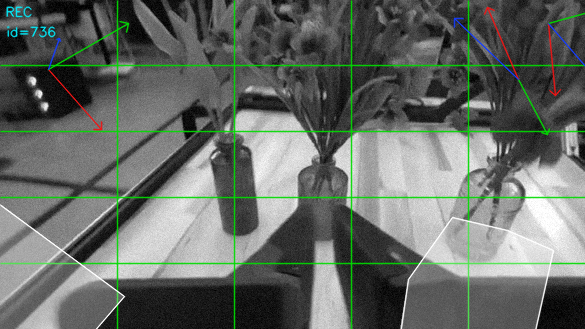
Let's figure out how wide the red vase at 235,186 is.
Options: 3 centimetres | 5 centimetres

5 centimetres

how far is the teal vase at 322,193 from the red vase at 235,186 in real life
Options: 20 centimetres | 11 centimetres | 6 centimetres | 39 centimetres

11 centimetres

